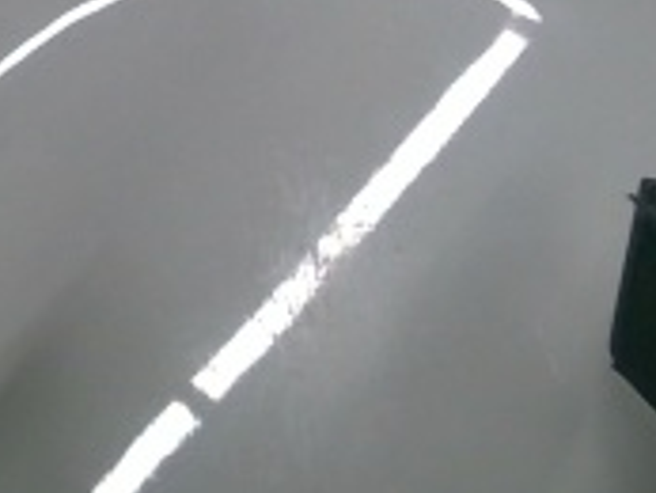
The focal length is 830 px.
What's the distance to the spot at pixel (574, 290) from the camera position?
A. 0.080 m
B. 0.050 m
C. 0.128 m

C

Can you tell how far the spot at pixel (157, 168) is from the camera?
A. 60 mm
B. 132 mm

B

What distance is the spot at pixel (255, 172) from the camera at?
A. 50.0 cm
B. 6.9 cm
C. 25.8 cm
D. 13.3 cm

D

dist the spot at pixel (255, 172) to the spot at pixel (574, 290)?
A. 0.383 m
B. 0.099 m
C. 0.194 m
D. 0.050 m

D

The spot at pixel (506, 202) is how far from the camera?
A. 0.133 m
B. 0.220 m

A

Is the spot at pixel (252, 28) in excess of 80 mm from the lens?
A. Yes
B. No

A

